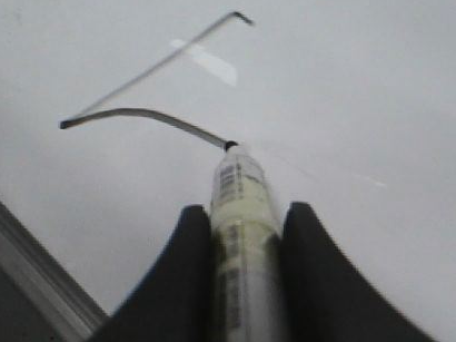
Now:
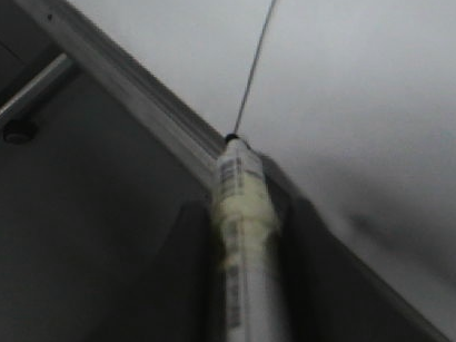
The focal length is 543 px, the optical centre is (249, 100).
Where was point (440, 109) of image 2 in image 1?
hidden
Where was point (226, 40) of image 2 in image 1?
[95, 202]
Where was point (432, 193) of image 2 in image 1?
hidden
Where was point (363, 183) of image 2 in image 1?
hidden
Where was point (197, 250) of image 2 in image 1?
on the gripper
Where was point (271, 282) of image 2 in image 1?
on the gripper
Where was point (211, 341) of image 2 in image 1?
on the gripper
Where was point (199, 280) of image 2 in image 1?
on the gripper
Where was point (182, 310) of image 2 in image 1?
on the gripper
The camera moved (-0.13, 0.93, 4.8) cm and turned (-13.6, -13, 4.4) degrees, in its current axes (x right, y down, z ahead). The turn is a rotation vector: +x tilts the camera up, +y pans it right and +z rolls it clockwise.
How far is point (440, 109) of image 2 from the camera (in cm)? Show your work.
Same point in image 1: hidden, so can't triangulate
Depth ≈ 13.8 cm
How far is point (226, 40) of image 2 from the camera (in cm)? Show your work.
Same point in image 1: (95, 202)
Lens distortion: small
Without the rotation = (95, 202) rotated by (13.6, 13, -4.4) degrees = (227, 76)
Disparity in y = 76 - 40 = 36 px
Pixels from centre = 76 - 100 = -24 px
Depth = (focal length × move down - pixels from centre × move ahead) / disparity = (543 × 0.93 - (-24) × 4.8) / 36 = (504.99 - (-115.2)) / 36 = 620.19 / 36 = 17.2 cm
